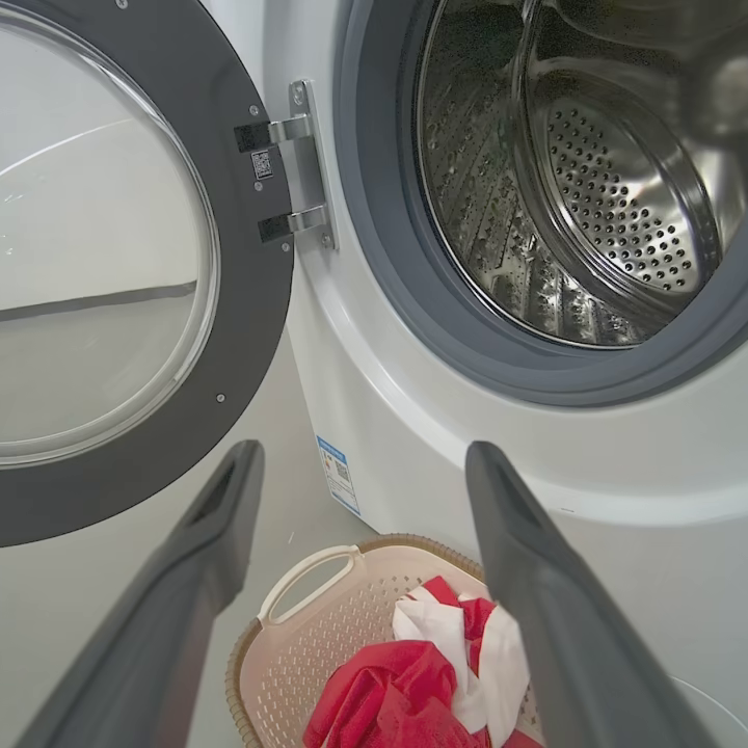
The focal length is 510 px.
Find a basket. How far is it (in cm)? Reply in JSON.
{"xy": [295, 645], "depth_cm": 47.4}
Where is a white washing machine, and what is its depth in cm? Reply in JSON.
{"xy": [628, 209], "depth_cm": 60.5}
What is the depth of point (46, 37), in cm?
34.1
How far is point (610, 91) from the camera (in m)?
0.57
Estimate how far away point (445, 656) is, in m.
0.42
